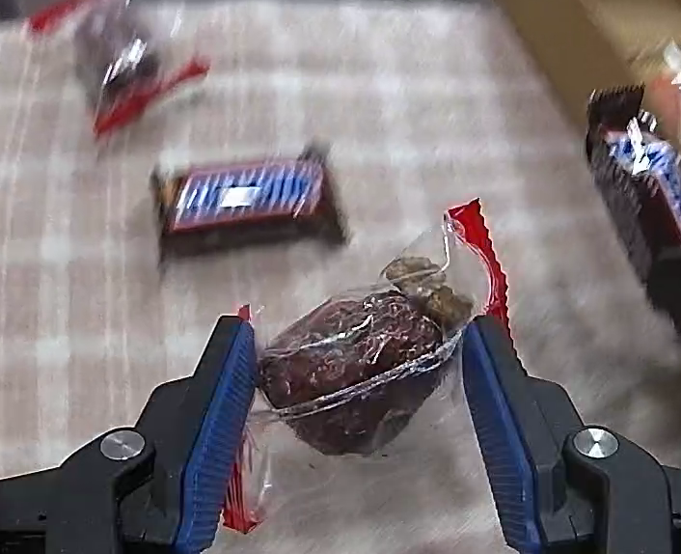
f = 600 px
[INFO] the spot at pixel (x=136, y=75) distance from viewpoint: 0.216 metres.
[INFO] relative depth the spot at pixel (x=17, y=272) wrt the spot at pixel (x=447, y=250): 0.069 metres.
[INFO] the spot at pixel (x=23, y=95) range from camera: 0.231 metres.
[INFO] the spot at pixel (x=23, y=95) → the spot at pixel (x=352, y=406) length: 0.212 metres.
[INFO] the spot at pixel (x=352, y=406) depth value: 0.117 metres.
